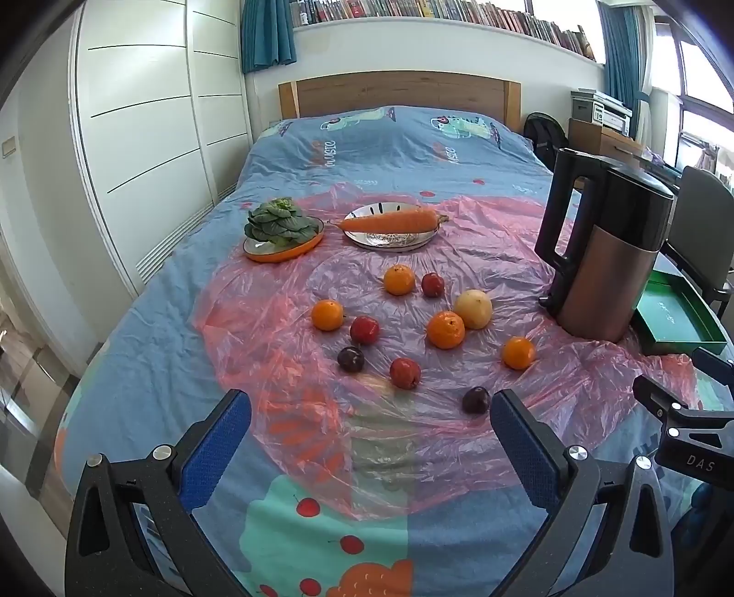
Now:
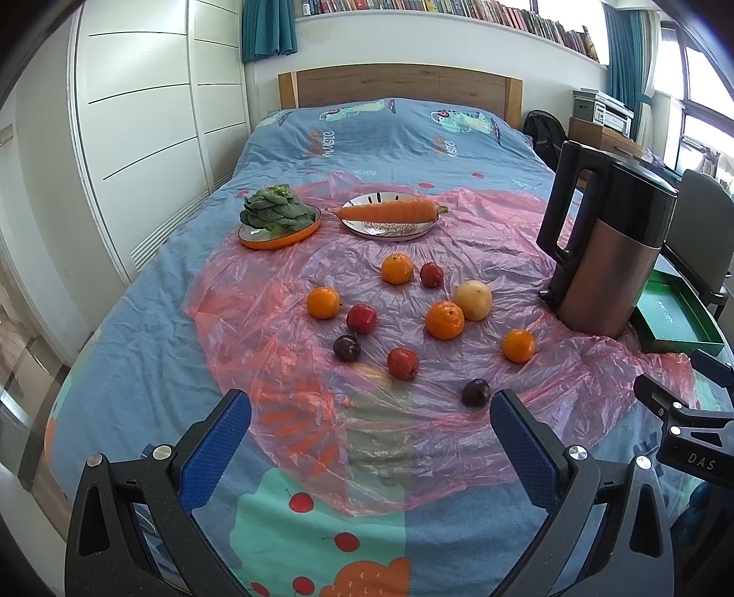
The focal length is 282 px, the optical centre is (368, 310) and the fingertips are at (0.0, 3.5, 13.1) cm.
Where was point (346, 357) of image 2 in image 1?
[350, 367]
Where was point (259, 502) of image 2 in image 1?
[267, 507]
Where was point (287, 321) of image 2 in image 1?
[292, 333]
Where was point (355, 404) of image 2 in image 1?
[359, 413]
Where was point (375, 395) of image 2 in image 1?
[379, 404]
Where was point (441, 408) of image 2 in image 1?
[442, 416]
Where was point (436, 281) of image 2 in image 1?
[437, 291]
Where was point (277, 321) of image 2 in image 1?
[283, 334]
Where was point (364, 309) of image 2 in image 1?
[366, 321]
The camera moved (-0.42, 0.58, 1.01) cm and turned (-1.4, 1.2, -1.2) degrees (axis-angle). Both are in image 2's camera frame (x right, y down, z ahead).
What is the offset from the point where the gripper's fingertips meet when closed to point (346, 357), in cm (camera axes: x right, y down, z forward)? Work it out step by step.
Match in image 1: (350, 367)
Lens distortion: small
Corrected for the turn = (350, 367) rotated by (1.4, -1.2, 1.2) degrees = (343, 359)
Disparity in x = 343 - 346 = -3 px, too small to triangulate
Depth ≈ 29.5 cm
Right of the camera = (x - centre x) · depth / focal length = (346 - 368) · 29.5 / 282 = -2.3 cm
Down from the camera = (y - centre y) · depth / focal length = (357 - 310) · 29.5 / 282 = 4.9 cm
From the fingertips = (right, down, depth) - fingertips = (-2.3, 4.9, 29.5) - (0.0, 3.5, 13.1) = (-2.3, 1.4, 16.4) cm
Would closing now pinch that exact spot? no
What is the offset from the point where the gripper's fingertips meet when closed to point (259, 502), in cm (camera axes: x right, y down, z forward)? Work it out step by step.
Match in image 1: (267, 507)
Lens distortion: too large to triangulate
Depth ≈ 18.5 cm
Right of the camera ≈ -9.2 cm
Down from the camera ≈ 16.2 cm
From the fingertips = (right, down, depth) - fingertips = (-9.2, 16.2, 18.5) - (0.0, 3.5, 13.1) = (-9.2, 12.7, 5.4) cm
Would closing now pinch that exact spot? no
